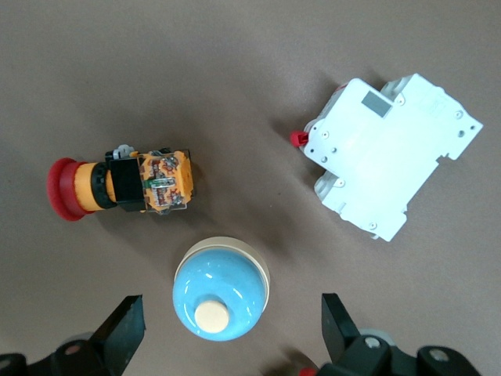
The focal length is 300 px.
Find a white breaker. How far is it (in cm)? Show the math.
Position in the image: (378, 142)
Endpoints: (328, 207), (430, 82)
Size in pixels = √((430 − 328)² + (207 − 82)²) = 161 px
Physical size ≈ 7.7 cm
Depth = focal length × physical size ÷ size in pixels = 300 × 7.7 ÷ 161 = 14.3 cm
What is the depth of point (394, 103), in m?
0.145
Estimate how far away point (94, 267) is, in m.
0.216
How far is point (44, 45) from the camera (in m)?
0.185
